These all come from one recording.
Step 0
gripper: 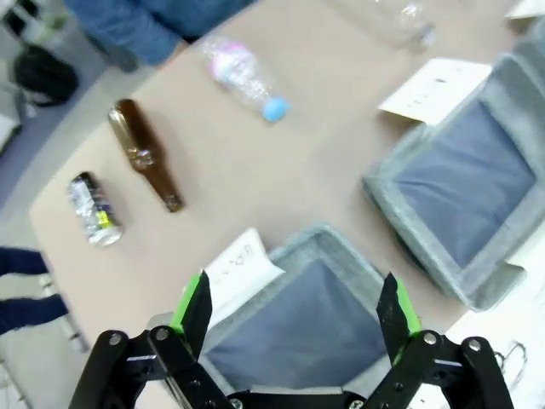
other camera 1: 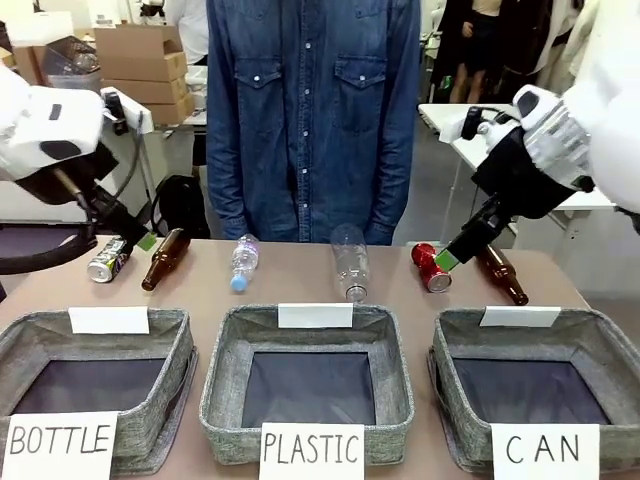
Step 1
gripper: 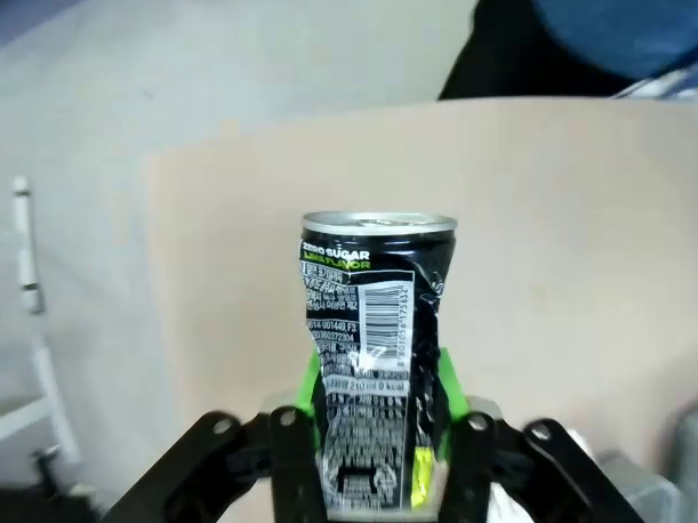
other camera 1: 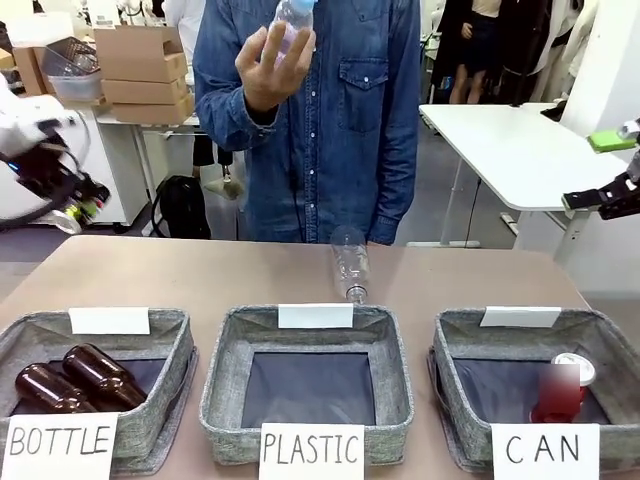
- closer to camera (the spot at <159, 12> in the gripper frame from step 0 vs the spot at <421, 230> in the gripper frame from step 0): spot at <421, 230> in the gripper frame from step 0
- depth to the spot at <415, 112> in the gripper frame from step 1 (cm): 32.6
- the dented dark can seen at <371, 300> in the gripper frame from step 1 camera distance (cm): 12.5
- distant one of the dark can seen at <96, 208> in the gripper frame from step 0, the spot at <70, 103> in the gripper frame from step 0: spot at <70, 103> in the gripper frame from step 0
